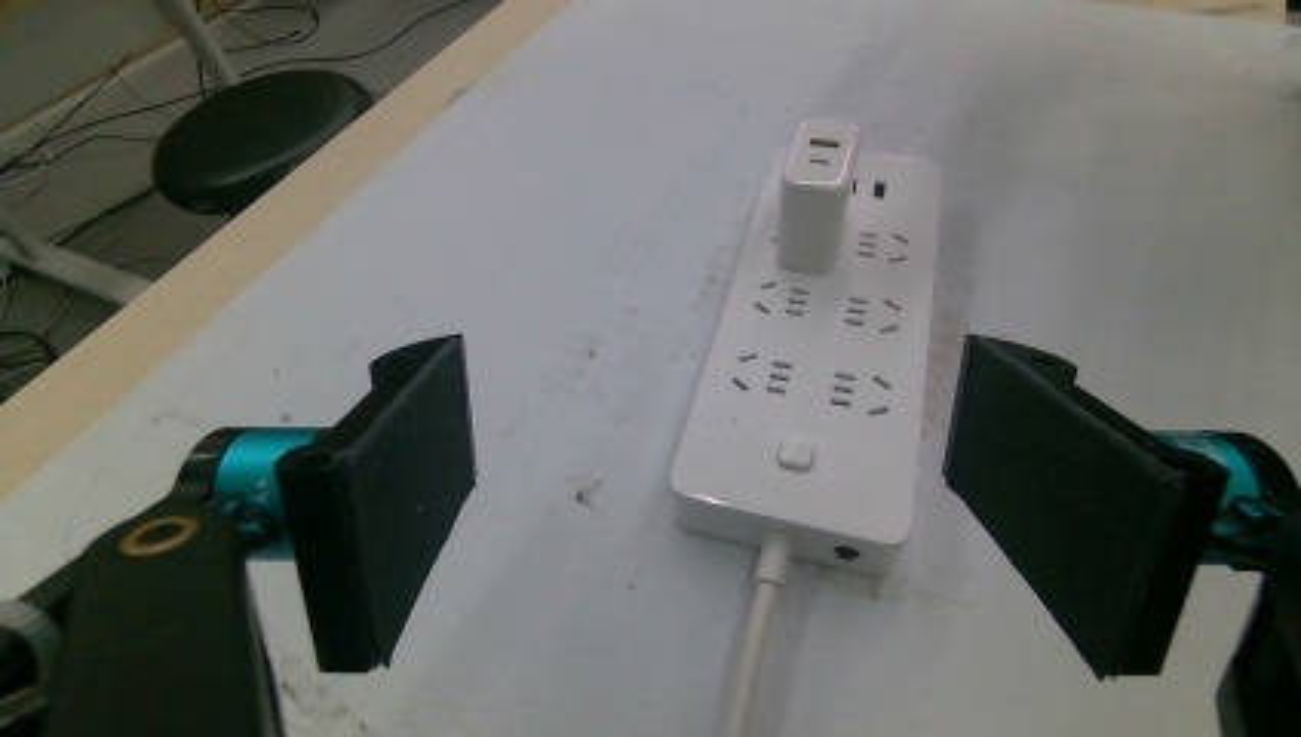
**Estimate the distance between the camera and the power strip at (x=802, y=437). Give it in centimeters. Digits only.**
25.1

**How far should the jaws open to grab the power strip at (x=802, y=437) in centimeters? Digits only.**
8.5

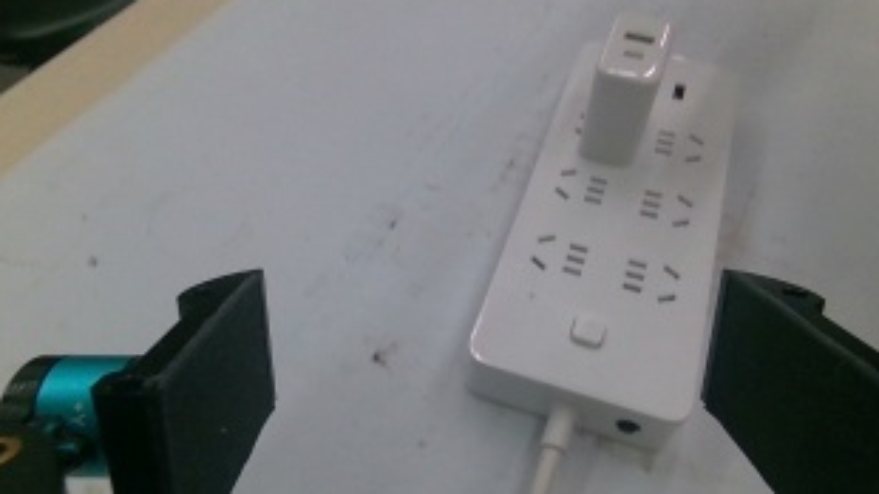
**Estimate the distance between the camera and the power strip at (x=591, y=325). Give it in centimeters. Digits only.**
24.1

